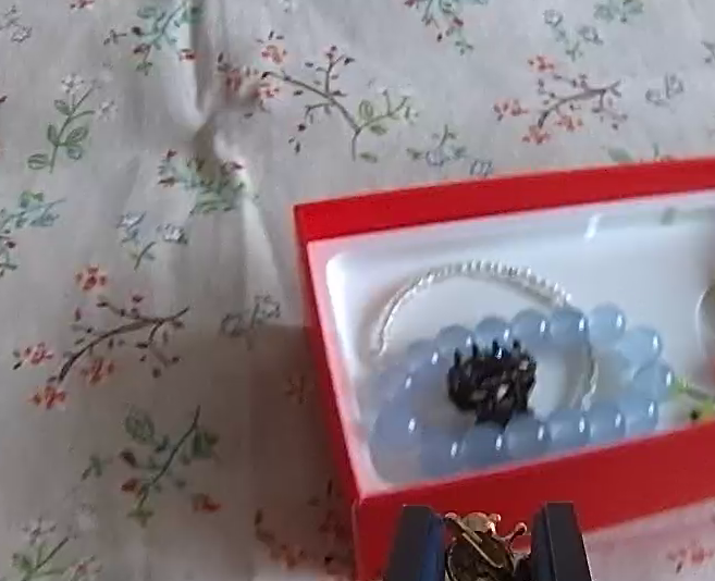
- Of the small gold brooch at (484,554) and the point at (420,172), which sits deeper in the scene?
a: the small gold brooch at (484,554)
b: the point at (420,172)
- b
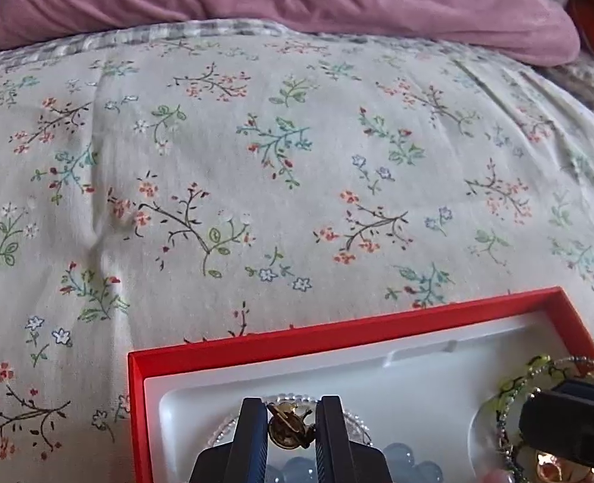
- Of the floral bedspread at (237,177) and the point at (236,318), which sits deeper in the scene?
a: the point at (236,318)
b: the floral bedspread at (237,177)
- b
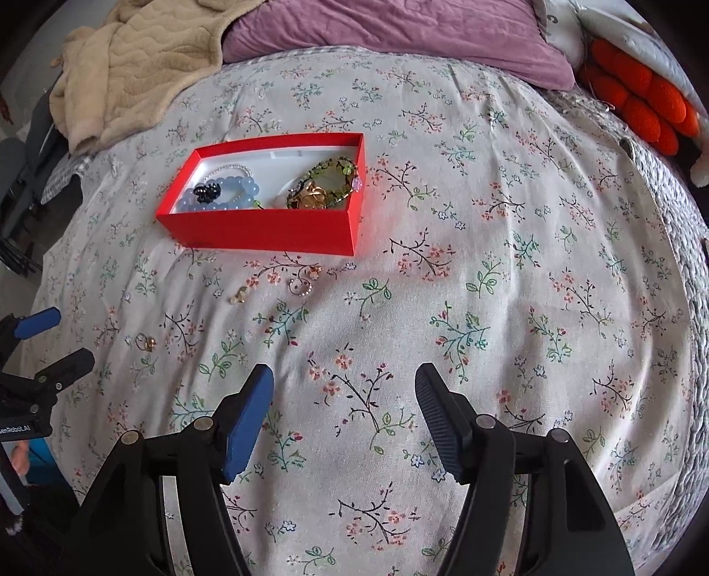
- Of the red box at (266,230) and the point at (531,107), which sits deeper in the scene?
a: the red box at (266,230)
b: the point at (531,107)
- b
